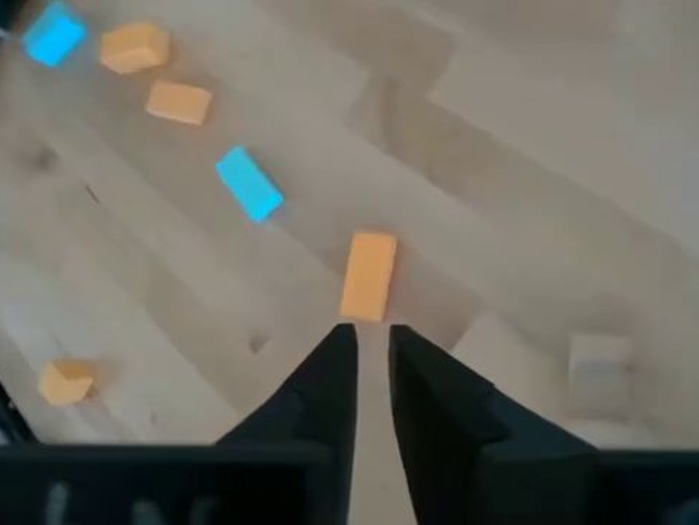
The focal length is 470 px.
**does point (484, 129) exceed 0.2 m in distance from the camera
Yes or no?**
Yes.

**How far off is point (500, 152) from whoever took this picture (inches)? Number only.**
12.8

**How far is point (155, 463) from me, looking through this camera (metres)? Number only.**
0.035

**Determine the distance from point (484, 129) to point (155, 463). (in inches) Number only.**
13.0

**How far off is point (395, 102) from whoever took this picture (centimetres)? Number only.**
35.7

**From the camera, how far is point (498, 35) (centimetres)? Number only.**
33.1

